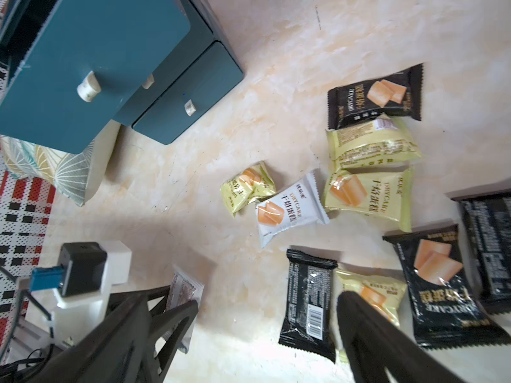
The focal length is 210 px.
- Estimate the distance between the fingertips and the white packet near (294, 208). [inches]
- Around 6.2in, I'd say.
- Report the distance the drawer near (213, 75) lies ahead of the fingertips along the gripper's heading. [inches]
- Looks like 11.5in.
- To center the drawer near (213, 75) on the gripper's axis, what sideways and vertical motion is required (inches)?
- Move 1.6in left and 3.4in up to align with the drawer near (213, 75).
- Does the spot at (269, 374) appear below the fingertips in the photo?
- Yes.
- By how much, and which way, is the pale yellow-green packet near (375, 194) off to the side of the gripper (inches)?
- Approximately 5.0in right.
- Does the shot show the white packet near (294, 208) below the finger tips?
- No.
